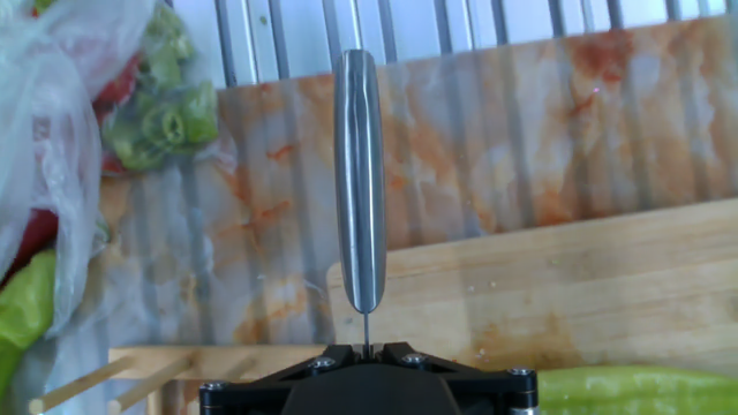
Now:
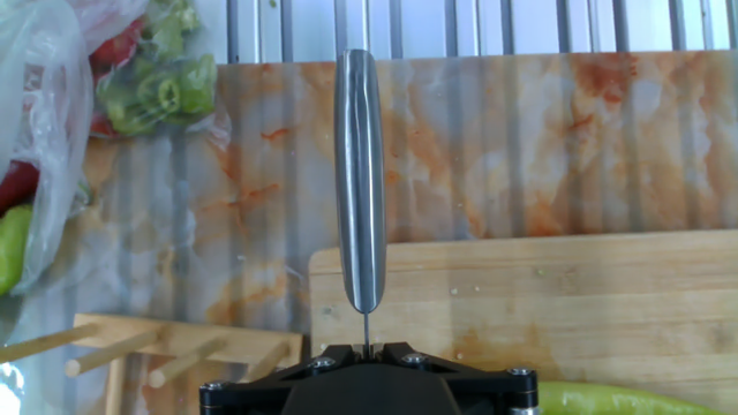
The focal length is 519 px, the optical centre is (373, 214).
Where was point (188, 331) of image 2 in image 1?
[218, 354]
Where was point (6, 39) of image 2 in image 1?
[9, 99]
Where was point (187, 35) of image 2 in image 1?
[183, 63]
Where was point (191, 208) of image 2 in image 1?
[207, 234]
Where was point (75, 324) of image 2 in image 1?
[110, 359]
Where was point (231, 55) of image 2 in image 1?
[228, 78]
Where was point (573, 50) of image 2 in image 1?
[567, 32]
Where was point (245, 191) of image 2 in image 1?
[257, 212]
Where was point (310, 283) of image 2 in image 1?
[330, 295]
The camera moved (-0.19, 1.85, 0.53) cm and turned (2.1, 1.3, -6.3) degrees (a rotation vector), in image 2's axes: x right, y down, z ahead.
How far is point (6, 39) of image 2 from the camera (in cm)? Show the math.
In image 1: (9, 99)
Lens distortion: small
With the camera's turn undone = (9, 99) rotated by (-2.1, -1.3, 6.3) degrees = (9, 77)
Shift in y = 77 - 39 = 38 px
Pixels from centre = 77 - 214 = -137 px
Depth = (focal length * move down - pixels from centre * move ahead) / shift = (519 * 1.85 - (-137) * 0.53) / 38 = (960.15 - (-72.61)) / 38 = 1032.76 / 38 = 27.2 cm
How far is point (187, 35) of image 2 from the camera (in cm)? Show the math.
In image 1: (183, 63)
Lens distortion: small
With the camera's turn undone = (183, 63) rotated by (-2.1, -1.3, 6.3) degrees = (188, 62)
Shift in y = 62 - 35 = 27 px
Pixels from centre = 62 - 214 = -152 px
Depth = (focal length * move down - pixels from centre * move ahead) / shift = (519 * 1.85 - (-152) * 0.53) / 27 = (960.15 - (-80.56)) / 27 = 1040.71 / 27 = 38.5 cm
